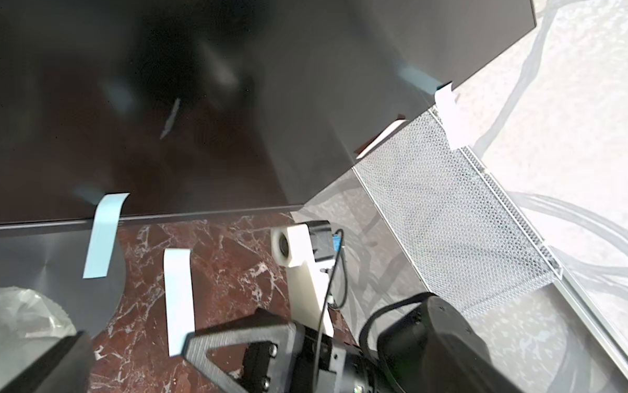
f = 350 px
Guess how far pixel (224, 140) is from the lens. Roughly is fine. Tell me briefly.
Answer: Pixel (224, 140) is at a depth of 11 inches.
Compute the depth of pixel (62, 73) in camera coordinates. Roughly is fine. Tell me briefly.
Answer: The range from the camera to pixel (62, 73) is 6 inches.
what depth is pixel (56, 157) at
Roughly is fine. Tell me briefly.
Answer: Judging by eye, pixel (56, 157) is 8 inches from the camera.
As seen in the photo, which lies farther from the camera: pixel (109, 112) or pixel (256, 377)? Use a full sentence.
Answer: Of pixel (109, 112) and pixel (256, 377), the camera is farther from pixel (256, 377).
